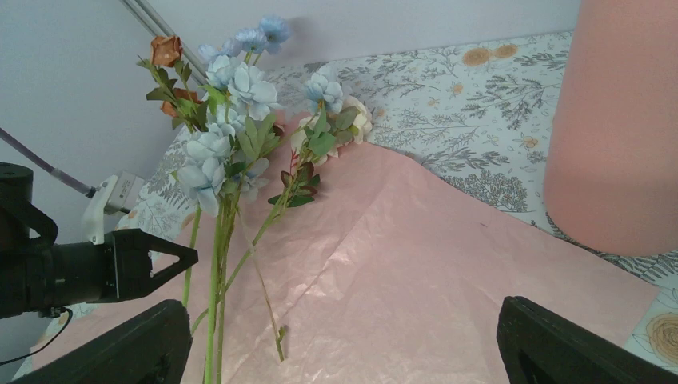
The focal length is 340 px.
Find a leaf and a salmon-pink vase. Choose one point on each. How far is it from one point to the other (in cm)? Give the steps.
Leaf: at (347, 116), depth ≈ 48.4 cm
Salmon-pink vase: at (611, 183), depth ≈ 24.0 cm
Gap in the image plane ≈ 20.9 cm
Depth gap = 48.4 − 24.0 = 24.4 cm
Total distance = √(gap in the image plane² + depth gap²) = √(20.9² + 24.4²) = 32.1 cm
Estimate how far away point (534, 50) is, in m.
0.472
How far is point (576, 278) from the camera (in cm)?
30.9
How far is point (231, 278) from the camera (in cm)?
46.9
